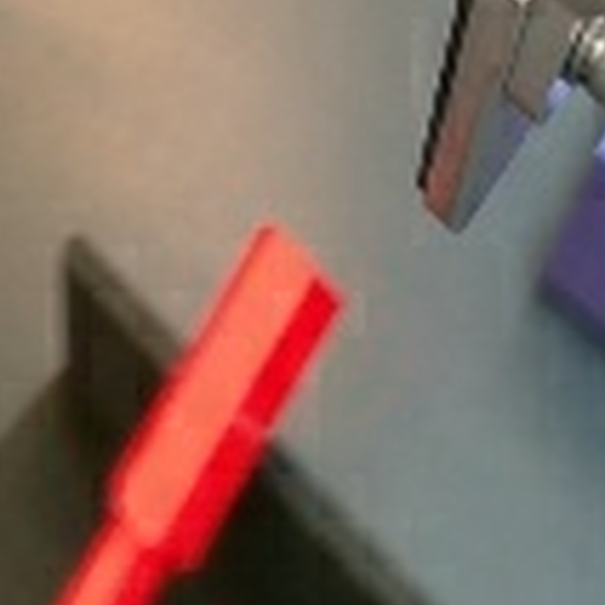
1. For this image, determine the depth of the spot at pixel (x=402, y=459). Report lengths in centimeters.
26.9 cm
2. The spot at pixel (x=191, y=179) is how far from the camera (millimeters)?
297 mm
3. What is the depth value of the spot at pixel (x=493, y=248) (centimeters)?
30.9 cm
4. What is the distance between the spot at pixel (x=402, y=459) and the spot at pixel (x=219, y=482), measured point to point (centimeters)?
9.1 cm
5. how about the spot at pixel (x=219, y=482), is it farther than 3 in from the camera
Yes
